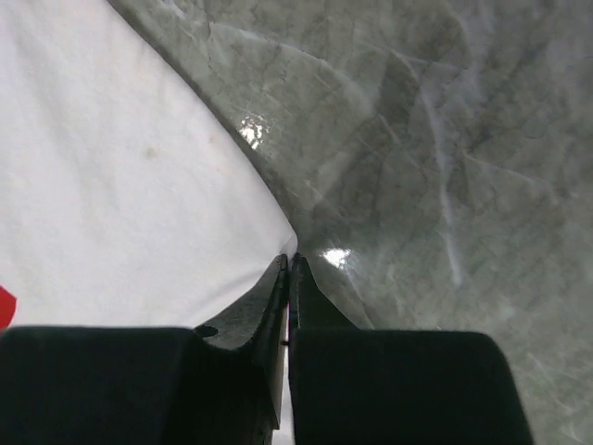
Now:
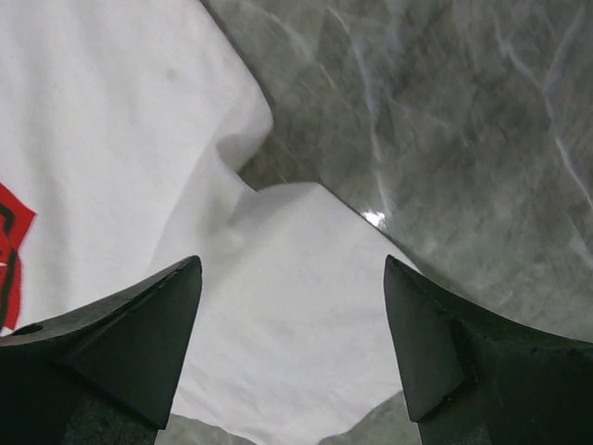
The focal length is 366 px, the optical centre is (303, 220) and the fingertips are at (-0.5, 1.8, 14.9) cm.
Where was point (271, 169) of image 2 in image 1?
[319, 235]
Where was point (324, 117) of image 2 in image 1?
[384, 176]
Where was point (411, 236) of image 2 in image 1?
[484, 303]
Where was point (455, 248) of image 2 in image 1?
[536, 315]
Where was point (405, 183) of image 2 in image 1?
[479, 246]
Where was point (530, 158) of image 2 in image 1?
out of view
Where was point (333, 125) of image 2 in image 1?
[394, 185]
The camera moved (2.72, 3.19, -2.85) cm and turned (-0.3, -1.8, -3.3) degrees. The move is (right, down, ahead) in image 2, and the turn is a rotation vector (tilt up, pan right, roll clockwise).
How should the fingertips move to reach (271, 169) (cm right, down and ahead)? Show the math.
In image 1: (319, 235)
Lens distortion: small
Without the rotation = (319, 235) rotated by (0.3, 1.8, 3.3) degrees = (330, 234)
Shift in y = 234 - 169 = 65 px
Pixels from centre = 234 - 220 = 14 px
Depth = (focal length * move down - pixels from centre * move ahead) / shift = (366 * 3.19 - 14 * (-2.85)) / 65 = (1167.54 - (-39.9)) / 65 = 1207.44 / 65 = 18.6 cm
Right of the camera = (x - centre x) * depth / focal length = (271 - 303) * 18.6 / 366 = -1.6 cm
Down from the camera = (y - centre y) * depth / focal length = (169 - 220) * 18.6 / 366 = -2.6 cm
From the fingertips = (right, down, depth) - fingertips = (-1.6, -2.6, 18.6) - (-0.5, 1.8, 14.9) = (-1.1, -4.4, 3.7) cm
Is that point where the fingertips would close? no
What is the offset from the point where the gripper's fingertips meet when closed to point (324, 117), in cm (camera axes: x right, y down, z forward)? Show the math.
In image 1: (384, 176)
Lens distortion: small
Without the rotation = (384, 176) rotated by (0.3, 1.8, 3.3) degrees = (399, 179)
Shift in x = 399 - 324 = 75 px
Pixels from centre = 399 - 303 = 96 px
Depth = (focal length * move right - pixels from centre * move ahead) / shift = (366 * 2.72 - 96 * (-2.85)) / 75 = (995.52 - (-273.6)) / 75 = 1269.12 / 75 = 16.9 cm
Right of the camera = (x - centre x) * depth / focal length = (324 - 303) * 16.9 / 366 = 1.0 cm
Down from the camera = (y - centre y) * depth / focal length = (117 - 220) * 16.9 / 366 = -4.8 cm
From the fingertips = (right, down, depth) - fingertips = (1.0, -4.8, 16.9) - (-0.5, 1.8, 14.9) = (1.5, -6.6, 2.0) cm
Is that point where the fingertips would close? no
